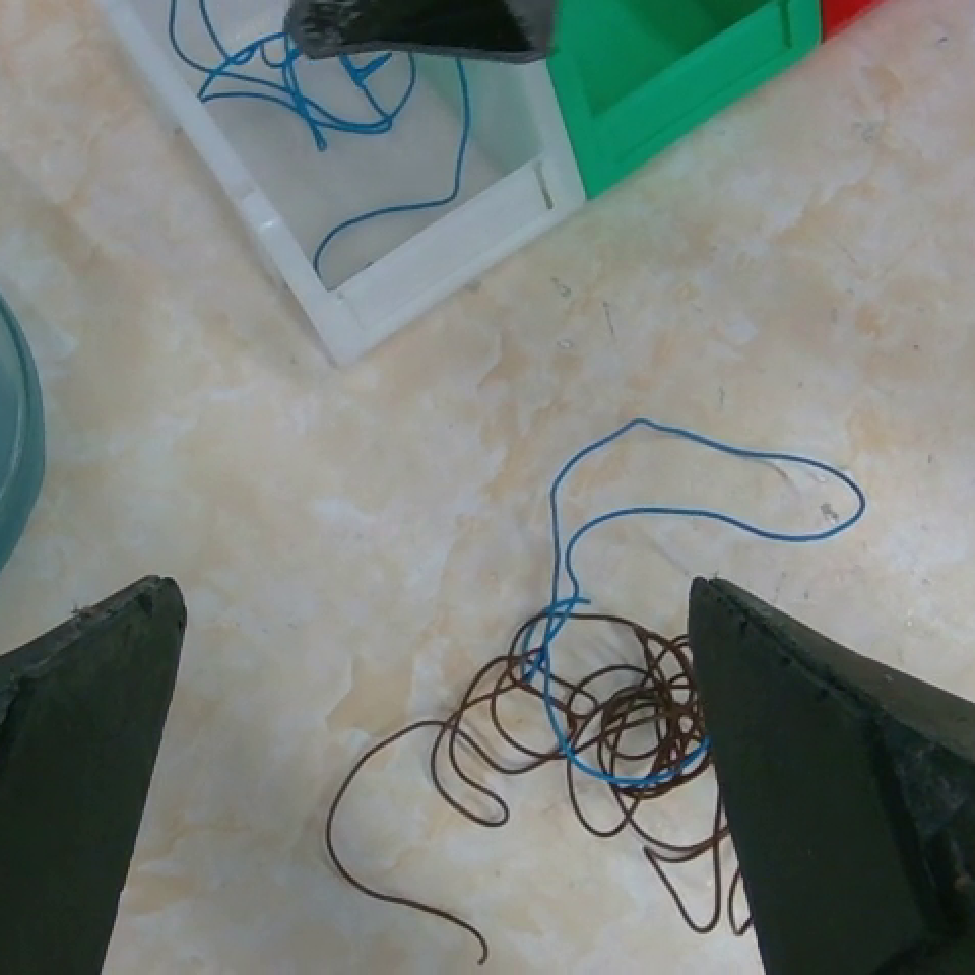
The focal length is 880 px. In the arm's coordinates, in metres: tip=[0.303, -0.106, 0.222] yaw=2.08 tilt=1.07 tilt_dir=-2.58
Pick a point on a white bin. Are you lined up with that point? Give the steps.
White bin: pixel (401, 258)
Where the gripper would land if lowered vertically: (470, 636)
Gap right in the picture ≈ -0.024 m
Gap up in the picture ≈ 0.141 m
Picture right, in the arm's axes = (cos(yaw), sin(yaw)) = (cos(2.08), sin(2.08)) = (-0.487, 0.873)
Picture up, in the arm's axes = (-sin(yaw), cos(yaw)) = (-0.873, -0.487)
Move = gap right × picture right + gap up × picture up = -0.024 × (-0.487, 0.873) + 0.141 × (-0.873, -0.487) = (-0.111, -0.090) m
New position = tip + move = (0.303, -0.106) + (-0.111, -0.090) = (0.192, -0.196) m
Length of the move = √((-0.111)² + (-0.090)²) = 0.143 m
Lined up (within 0.02 m)? 0.143 ≥ 0.02, so no
